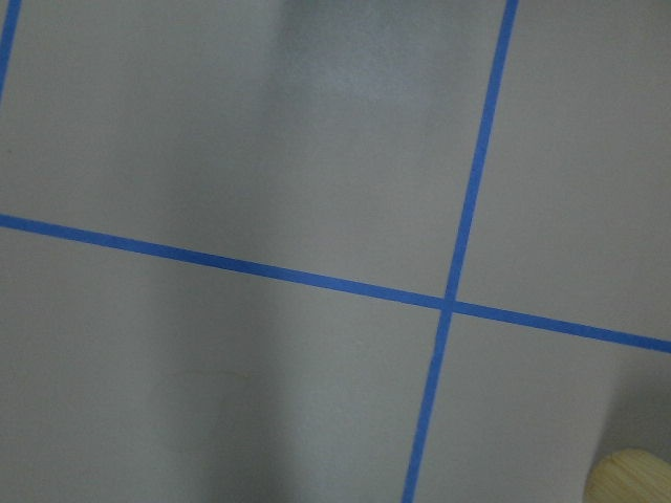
i need the depth for the tan cup at (633, 478)
Reply in plain English. Maybe 37.2 cm.
How far is the spot at pixel (591, 216) from me, looking through this camera? Reply in plain English. 40.9 cm.
Checking: how far is the spot at pixel (129, 484) from my camera right now? Reply in plain English. The depth is 40.4 cm.
What distance separates the spot at pixel (198, 412) from the camera? Reply in plain English. It's about 40.4 cm away.
